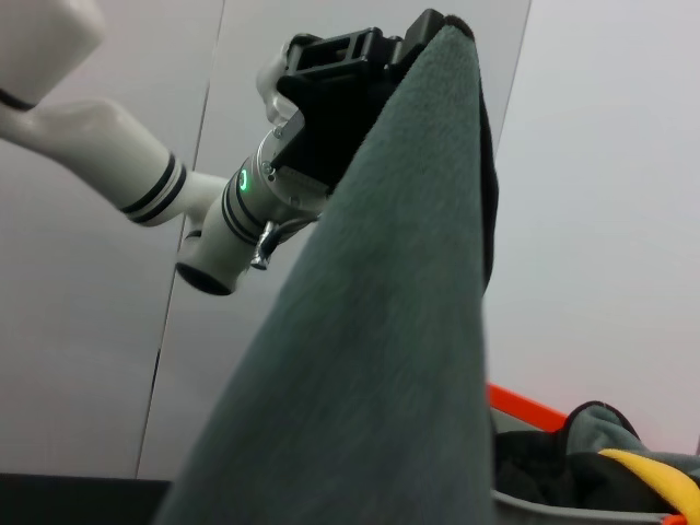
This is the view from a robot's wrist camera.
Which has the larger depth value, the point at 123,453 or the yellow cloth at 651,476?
point at 123,453
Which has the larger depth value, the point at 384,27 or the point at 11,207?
point at 384,27
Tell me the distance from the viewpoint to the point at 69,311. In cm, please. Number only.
74.4
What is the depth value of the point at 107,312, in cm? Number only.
76.0
